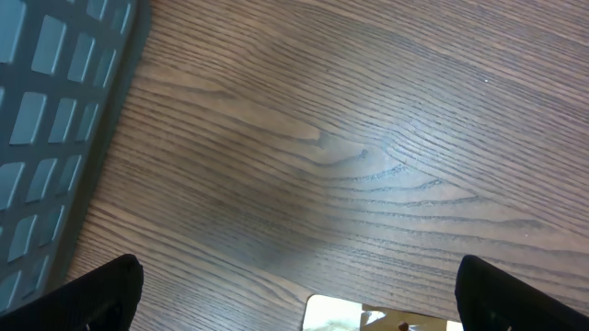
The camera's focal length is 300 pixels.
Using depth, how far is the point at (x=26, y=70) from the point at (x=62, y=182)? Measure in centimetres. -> 8.2 cm
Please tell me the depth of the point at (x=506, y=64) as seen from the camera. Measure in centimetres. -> 22.9 cm.
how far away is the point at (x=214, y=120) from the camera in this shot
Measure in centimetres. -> Depth: 23.9 cm.
